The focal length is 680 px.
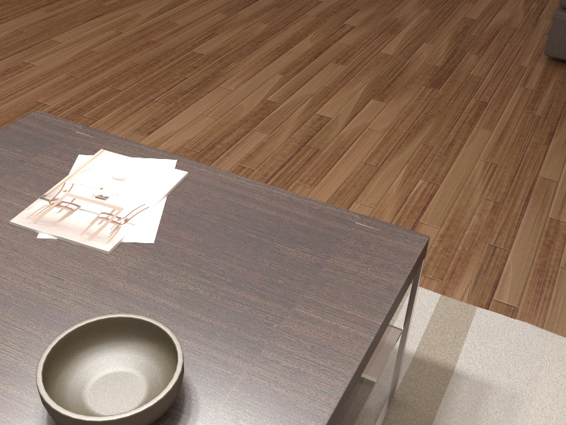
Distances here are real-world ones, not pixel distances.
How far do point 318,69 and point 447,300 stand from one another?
1.77 meters

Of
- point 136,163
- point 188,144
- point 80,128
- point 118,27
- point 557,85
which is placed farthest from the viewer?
point 118,27

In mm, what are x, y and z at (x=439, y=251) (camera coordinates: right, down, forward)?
(549, 138, 2345)

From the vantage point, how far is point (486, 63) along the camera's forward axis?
3720 millimetres

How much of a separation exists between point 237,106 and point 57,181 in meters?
1.65

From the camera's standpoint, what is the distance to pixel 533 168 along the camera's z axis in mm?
2832

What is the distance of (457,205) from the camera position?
2584mm

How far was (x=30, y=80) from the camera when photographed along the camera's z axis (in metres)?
3.27

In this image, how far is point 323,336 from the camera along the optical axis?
1.23m

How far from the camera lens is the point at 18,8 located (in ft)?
13.2

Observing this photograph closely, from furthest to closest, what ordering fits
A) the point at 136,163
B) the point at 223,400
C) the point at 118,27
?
the point at 118,27 > the point at 136,163 > the point at 223,400

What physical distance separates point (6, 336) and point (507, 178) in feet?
6.99

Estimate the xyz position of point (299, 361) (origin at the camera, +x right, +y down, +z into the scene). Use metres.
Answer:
(0.03, 0.26, 1.17)

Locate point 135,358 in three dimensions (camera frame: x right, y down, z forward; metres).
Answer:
(-0.25, 0.25, 1.14)

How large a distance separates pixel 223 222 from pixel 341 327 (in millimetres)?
393

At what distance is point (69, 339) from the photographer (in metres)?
1.11

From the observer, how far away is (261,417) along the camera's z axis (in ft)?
3.53

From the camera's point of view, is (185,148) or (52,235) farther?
(185,148)

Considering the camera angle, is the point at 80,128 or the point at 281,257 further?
the point at 80,128

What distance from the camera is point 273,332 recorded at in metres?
1.23

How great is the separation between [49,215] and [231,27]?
2.69m

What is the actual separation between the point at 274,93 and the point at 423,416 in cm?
194

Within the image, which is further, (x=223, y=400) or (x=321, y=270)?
(x=321, y=270)
